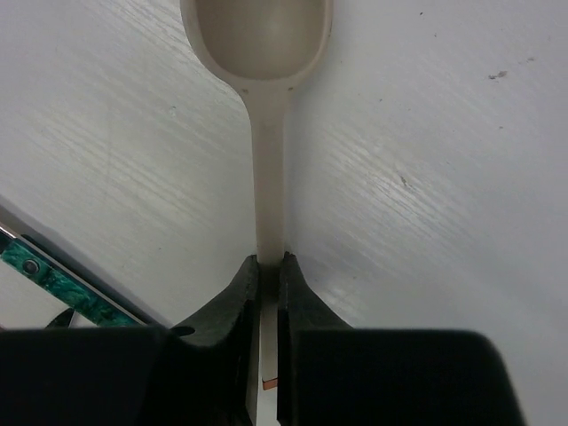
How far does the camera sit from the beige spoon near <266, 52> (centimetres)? 11.1cm
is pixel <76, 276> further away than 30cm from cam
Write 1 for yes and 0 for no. 0
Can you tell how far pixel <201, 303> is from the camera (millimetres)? 156mm
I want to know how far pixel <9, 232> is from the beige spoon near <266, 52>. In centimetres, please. 12.7cm
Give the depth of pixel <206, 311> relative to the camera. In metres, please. 0.087m
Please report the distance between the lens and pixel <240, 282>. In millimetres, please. 108mm
